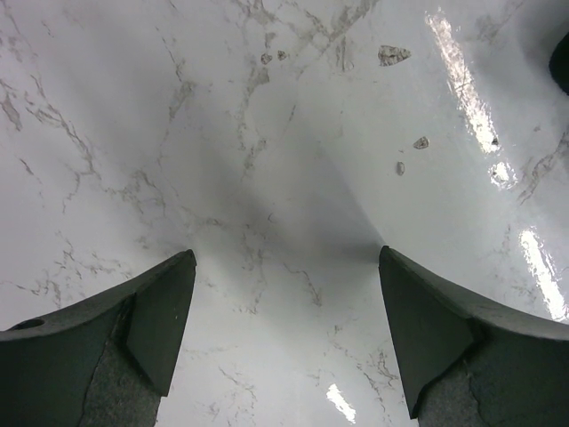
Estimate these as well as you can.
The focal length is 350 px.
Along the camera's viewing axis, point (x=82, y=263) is 6.3 in out.
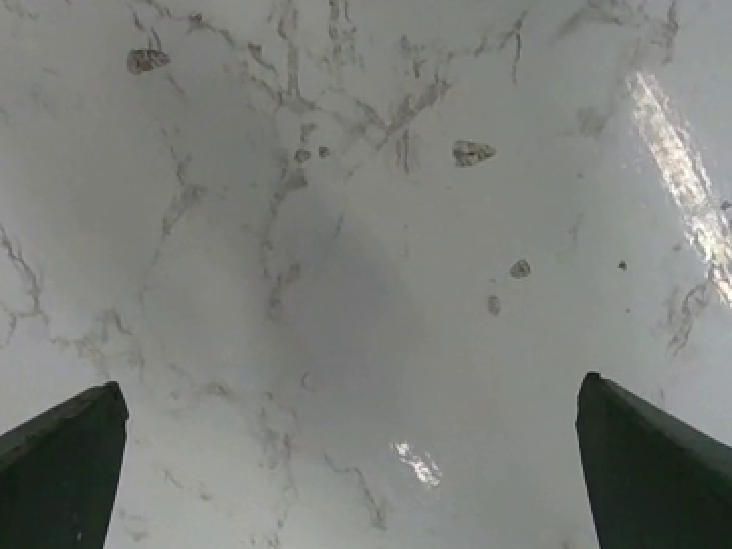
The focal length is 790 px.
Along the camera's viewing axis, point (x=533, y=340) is 8.5 in out.
